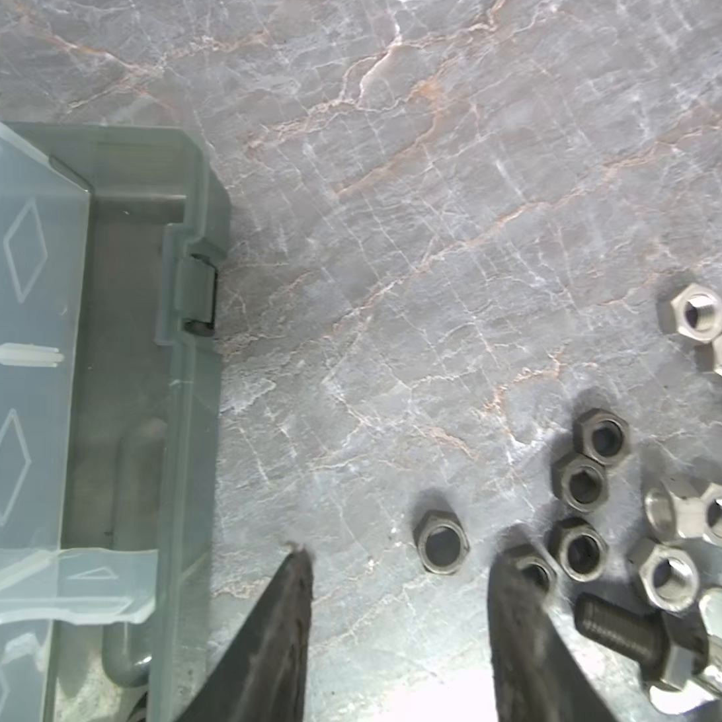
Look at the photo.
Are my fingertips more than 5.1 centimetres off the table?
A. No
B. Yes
B
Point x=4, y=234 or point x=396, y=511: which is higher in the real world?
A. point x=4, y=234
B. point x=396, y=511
A
